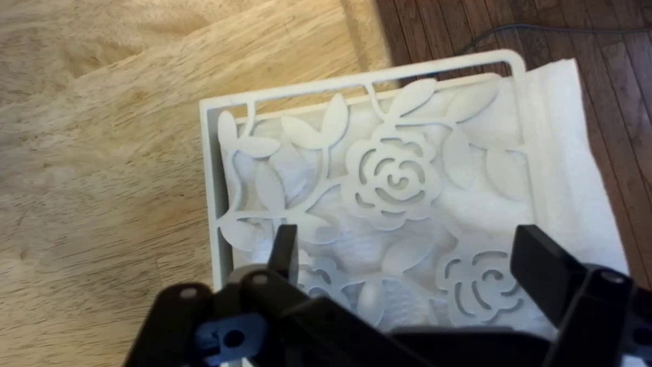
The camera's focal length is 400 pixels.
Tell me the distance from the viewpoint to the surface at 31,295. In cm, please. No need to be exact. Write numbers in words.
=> Twenty-seven centimetres
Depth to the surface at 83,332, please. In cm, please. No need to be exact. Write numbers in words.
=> Twenty-six centimetres
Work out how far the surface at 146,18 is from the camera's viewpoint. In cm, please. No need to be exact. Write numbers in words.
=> Twenty-six centimetres
